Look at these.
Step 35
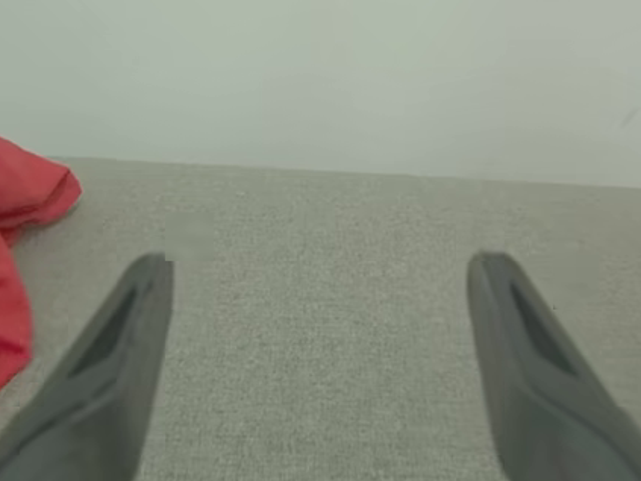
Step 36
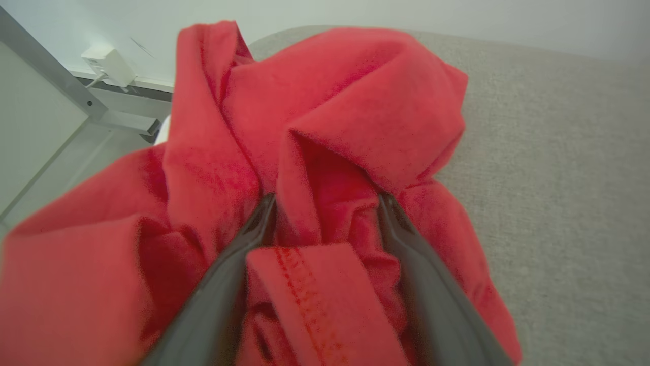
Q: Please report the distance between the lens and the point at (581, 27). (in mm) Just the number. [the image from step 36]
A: 260
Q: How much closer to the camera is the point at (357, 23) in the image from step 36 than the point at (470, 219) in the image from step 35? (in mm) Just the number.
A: 60
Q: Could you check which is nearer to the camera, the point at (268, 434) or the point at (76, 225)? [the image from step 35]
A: point at (268, 434)
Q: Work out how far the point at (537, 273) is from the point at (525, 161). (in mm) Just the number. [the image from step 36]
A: 71
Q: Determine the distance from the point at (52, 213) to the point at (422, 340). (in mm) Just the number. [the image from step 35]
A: 203
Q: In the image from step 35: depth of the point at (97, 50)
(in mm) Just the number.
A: 591
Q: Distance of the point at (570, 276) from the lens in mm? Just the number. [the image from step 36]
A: 110
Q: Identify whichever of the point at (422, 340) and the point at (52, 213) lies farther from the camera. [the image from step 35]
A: point at (52, 213)
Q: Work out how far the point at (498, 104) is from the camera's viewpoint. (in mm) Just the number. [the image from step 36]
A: 182
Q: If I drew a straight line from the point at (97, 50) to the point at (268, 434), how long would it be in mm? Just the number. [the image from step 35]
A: 433
